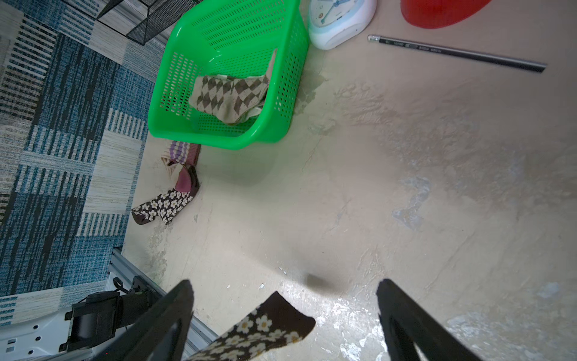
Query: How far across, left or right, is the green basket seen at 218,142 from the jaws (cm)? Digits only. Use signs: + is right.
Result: -10.2
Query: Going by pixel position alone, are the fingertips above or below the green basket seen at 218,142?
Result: below
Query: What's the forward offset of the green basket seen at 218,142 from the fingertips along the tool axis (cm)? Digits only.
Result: 23.2
